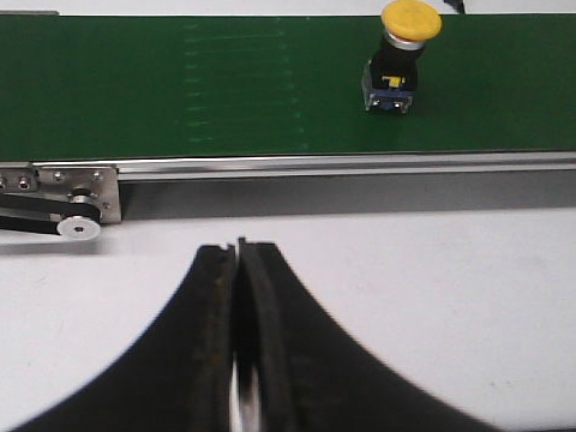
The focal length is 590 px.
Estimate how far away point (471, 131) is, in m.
0.413
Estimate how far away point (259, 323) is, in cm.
8.9
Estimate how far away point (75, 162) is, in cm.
37.8
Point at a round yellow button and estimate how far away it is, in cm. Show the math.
Location: (409, 18)
Edges: (383, 20), (441, 20)
Size in pixels = 441 - 383 = 58 px
Real size ≈ 3.6 cm
Distance from the camera = focal length * real size / size in pixels = 590 * 3.6 / 58 = 36.6 cm
